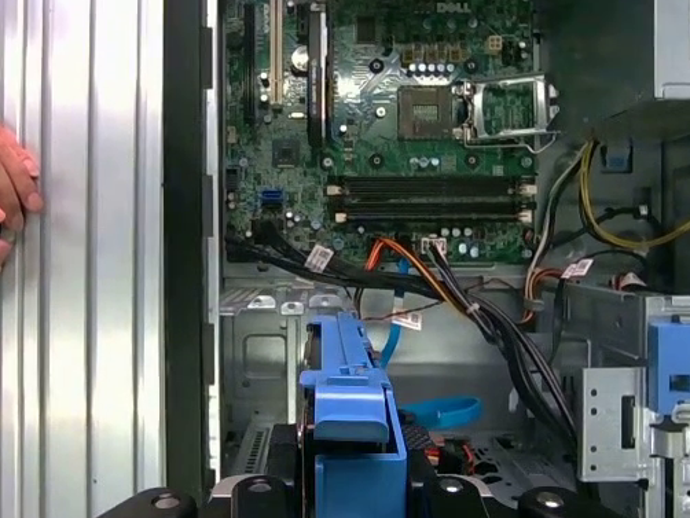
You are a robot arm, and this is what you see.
Question: Find the depth of pixel (421, 232). Tell me briefly.
Answer: Maybe 426 mm.

Question: How far does pixel (575, 13) lie from the point of view of this shot? Tell me briefly.
Answer: That's 381 mm.

Question: Looking at this photo, what's the depth of pixel (457, 41)? Tell me briefly.
Answer: Somewhere near 428 mm.

Question: Range to pixel (30, 426)? Tell me briefly.
Answer: The camera is 441 mm from pixel (30, 426).

Question: how far is pixel (91, 445) from pixel (483, 371) in real life
Tell me briefly.
Answer: They're about 332 mm apart.

Question: Could you check if pixel (483, 371) is closer to the camera than 1000 mm?
Answer: Yep

Question: i need the depth for pixel (195, 449)
Tell me briefly.
Answer: Roughly 274 mm from the viewpoint.

Question: Checking: how far is pixel (91, 445) from my camera right now? Tell me briefly.
Answer: Close to 447 mm.

